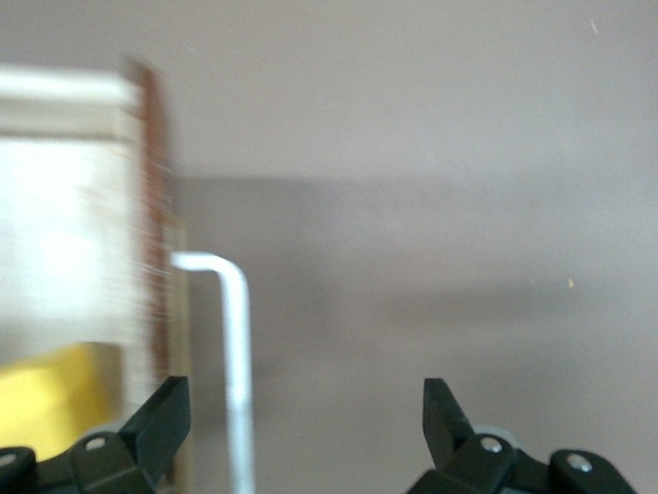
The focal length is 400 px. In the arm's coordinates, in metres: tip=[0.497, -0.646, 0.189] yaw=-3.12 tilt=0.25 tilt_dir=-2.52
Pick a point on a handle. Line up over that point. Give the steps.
Handle: pixel (239, 360)
Going straight down, the gripper lands at: (277, 333)
Gap right in the picture ≈ -0.033 m
Gap up in the picture ≈ -0.022 m
Picture right, in the arm's axes = (cos(yaw), sin(yaw)) = (cos(-3.12), sin(-3.12)) = (-1.000, -0.022)
Picture up, in the arm's axes = (-sin(yaw), cos(yaw)) = (0.022, -1.000)
Move = gap right × picture right + gap up × picture up = -0.033 × (-1.000, -0.022) + (-0.022) × (0.022, -1.000) = (0.033, 0.023) m
Goal = tip + move = (0.497, -0.646) + (0.033, 0.023) = (0.530, -0.623) m
Distance to move = √(0.033² + 0.023²) = 0.040 m
Already lined up (within 0.02 m)? 0.040 ≥ 0.02, so no
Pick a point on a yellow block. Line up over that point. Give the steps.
Yellow block: pixel (46, 400)
Going straight down, the gripper lands at: (277, 333)
Gap right in the picture ≈ -0.140 m
Gap up in the picture ≈ -0.018 m
Picture right, in the arm's axes = (cos(yaw), sin(yaw)) = (cos(-3.12), sin(-3.12)) = (-1.000, -0.022)
Picture up, in the arm's axes = (-sin(yaw), cos(yaw)) = (0.022, -1.000)
Move = gap right × picture right + gap up × picture up = -0.140 × (-1.000, -0.022) + (-0.018) × (0.022, -1.000) = (0.140, 0.021) m
Goal = tip + move = (0.497, -0.646) + (0.140, 0.021) = (0.637, -0.625) m
Distance to move = √(0.140² + 0.021²) = 0.142 m
Already lined up (within 0.02 m)? 0.142 ≥ 0.02, so no
